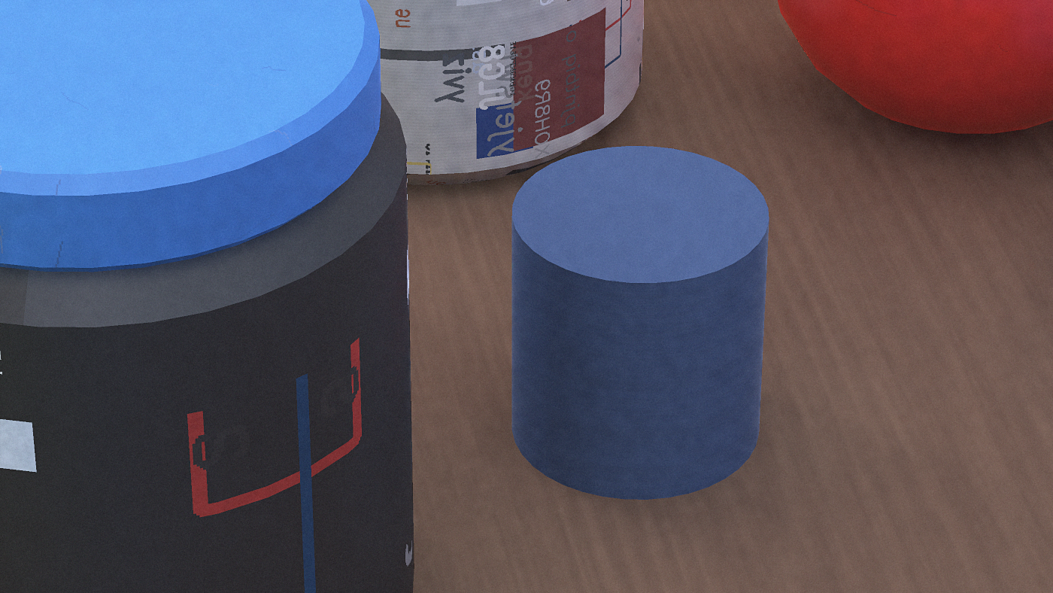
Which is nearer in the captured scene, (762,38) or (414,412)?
(414,412)

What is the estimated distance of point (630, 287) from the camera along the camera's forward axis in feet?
1.795

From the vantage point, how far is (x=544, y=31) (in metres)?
0.631

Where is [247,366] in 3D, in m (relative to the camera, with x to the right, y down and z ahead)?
(-0.037, 0.009, 0.477)

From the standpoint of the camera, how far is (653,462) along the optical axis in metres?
0.566

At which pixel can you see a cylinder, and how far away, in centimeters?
(638, 320), 55.1 centimeters

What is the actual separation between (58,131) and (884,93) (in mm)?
215

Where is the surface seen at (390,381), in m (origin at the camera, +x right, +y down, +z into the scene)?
(-0.019, 0.012, 0.506)

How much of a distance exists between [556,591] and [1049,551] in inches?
3.05

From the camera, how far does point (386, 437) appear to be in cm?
50.9

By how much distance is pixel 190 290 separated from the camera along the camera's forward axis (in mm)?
469

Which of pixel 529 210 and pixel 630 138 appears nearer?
pixel 529 210

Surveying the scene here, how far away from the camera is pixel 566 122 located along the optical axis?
644 millimetres

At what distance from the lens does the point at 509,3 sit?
2.047 feet

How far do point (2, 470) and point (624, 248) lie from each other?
11.8 centimetres

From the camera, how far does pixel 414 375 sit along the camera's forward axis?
598mm

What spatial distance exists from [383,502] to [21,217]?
0.260 ft

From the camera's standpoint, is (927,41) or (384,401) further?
(927,41)
